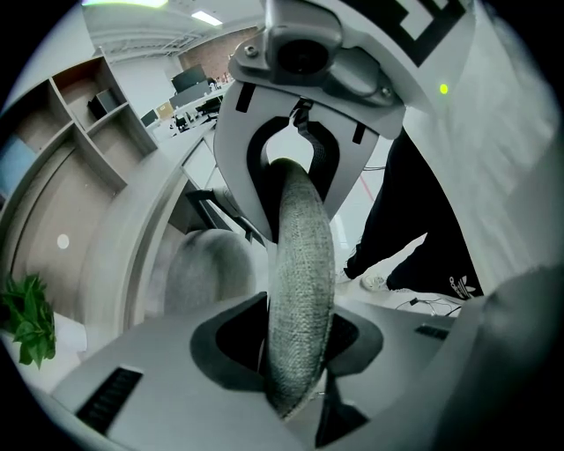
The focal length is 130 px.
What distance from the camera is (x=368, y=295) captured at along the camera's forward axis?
689 mm

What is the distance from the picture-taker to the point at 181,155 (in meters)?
0.341

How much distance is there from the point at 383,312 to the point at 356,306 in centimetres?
1.4

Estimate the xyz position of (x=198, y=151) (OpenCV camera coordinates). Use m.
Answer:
(-0.328, -0.293, 0.431)

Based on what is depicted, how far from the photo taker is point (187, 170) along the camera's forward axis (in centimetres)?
37.4

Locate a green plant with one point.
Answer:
(31,316)

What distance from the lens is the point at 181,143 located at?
0.402 m

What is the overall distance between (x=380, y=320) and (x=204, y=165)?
62.7cm

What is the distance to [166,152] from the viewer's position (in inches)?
15.04

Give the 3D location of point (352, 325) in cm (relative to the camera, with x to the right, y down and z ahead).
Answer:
(3.0, 4.2, 4.4)

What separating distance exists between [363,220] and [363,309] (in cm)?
106.5

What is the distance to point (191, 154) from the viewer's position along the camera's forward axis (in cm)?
39.3

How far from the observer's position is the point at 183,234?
0.692 metres

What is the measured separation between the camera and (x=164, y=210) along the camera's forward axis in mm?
293
